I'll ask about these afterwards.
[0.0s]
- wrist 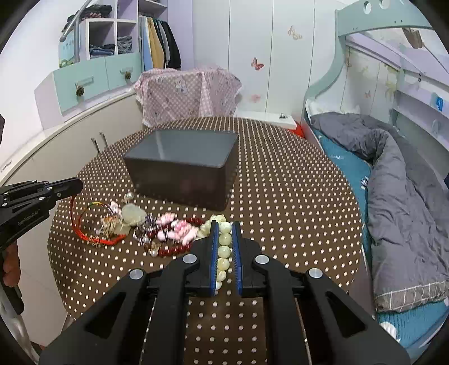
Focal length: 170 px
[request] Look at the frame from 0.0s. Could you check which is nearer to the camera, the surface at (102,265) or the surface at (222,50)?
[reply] surface at (102,265)
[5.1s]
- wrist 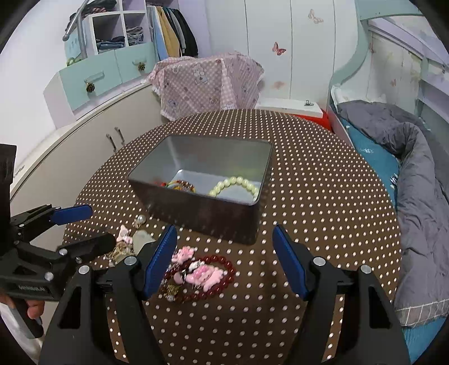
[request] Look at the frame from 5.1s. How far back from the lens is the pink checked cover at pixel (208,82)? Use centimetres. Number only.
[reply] 86.3
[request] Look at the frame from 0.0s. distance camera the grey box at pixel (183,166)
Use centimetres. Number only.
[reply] 18.8
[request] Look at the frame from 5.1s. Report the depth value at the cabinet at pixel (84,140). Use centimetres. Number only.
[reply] 56.5
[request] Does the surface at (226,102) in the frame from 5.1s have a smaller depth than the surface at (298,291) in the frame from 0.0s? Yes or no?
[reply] no
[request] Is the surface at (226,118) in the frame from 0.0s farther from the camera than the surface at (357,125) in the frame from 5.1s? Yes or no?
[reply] no
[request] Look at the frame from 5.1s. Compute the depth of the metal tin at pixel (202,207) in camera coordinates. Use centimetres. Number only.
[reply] 15.1
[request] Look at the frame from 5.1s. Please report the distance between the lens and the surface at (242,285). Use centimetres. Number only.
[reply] 14.0
